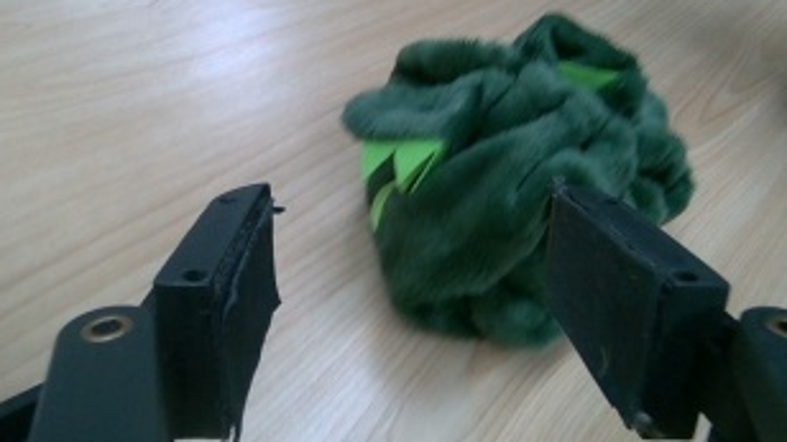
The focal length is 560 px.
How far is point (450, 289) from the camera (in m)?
0.178
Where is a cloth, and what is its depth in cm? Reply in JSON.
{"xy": [525, 187], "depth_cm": 16.1}
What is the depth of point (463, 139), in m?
0.180
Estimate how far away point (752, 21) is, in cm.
40.0
